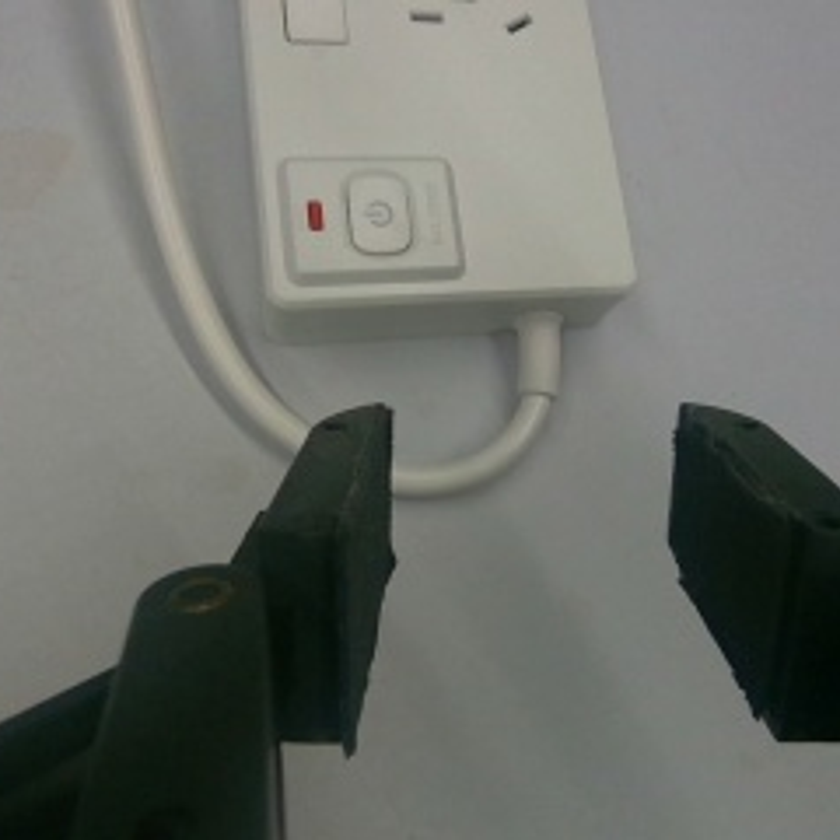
(1) What's the range from the camera to the power strip seen at (442, 204), in cm? No need to be exact. Just the number.
Solution: 17
